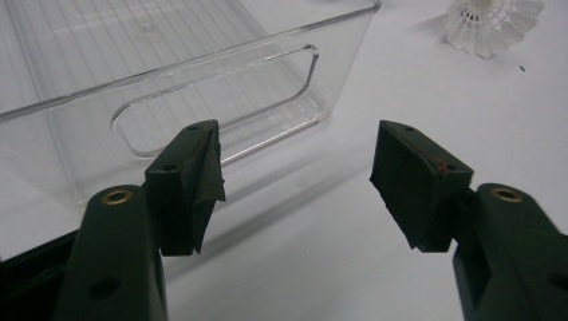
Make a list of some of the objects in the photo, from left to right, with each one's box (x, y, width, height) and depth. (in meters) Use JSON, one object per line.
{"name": "clear plastic bin", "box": [0, 0, 380, 245], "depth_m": 0.081}
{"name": "white shuttlecock", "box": [447, 0, 97, 58], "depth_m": 0.260}

